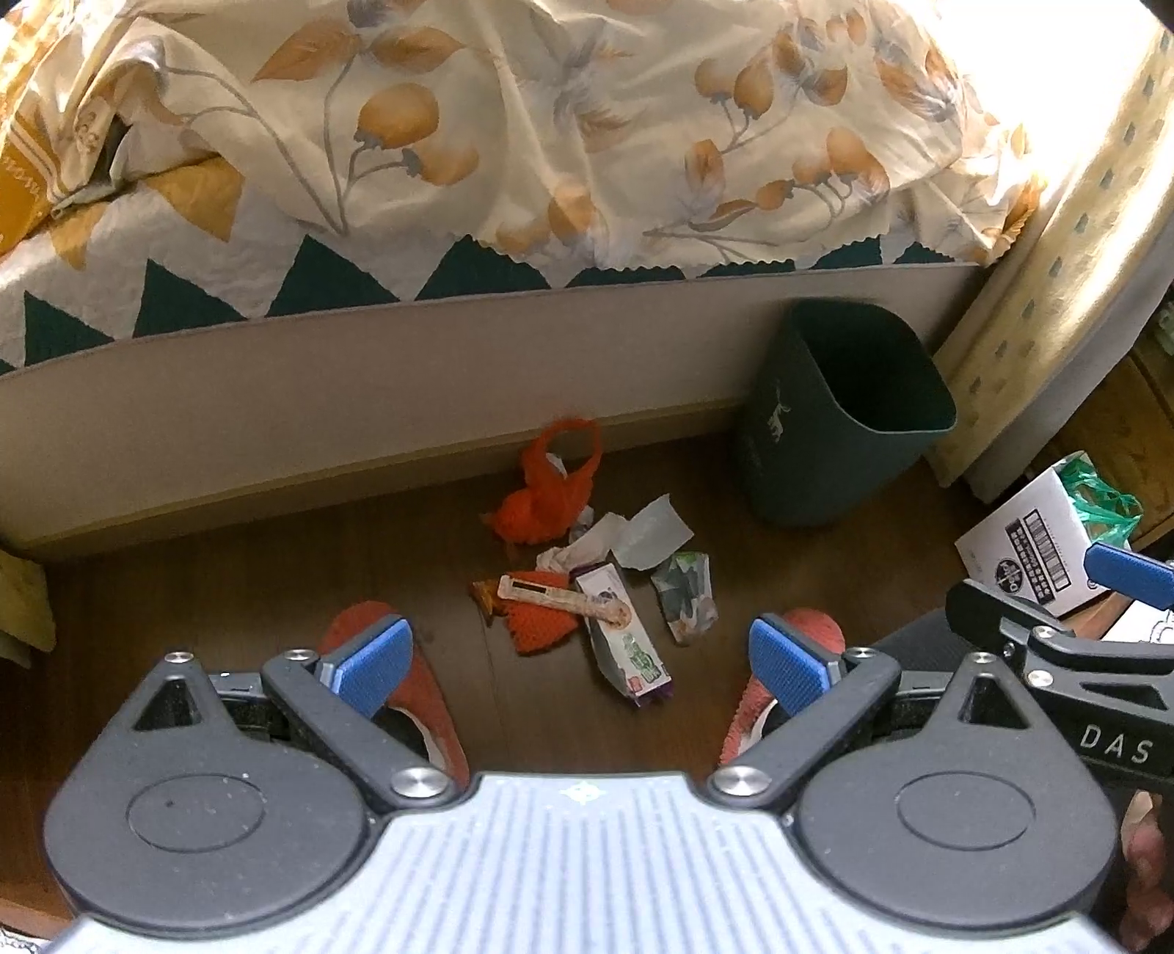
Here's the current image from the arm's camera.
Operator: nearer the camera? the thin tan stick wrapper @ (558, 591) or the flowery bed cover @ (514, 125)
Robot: the flowery bed cover
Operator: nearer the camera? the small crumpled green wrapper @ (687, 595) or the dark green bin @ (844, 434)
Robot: the dark green bin
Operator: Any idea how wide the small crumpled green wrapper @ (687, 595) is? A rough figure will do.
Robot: 8 centimetres
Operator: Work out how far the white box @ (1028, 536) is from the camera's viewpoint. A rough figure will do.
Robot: 67 centimetres
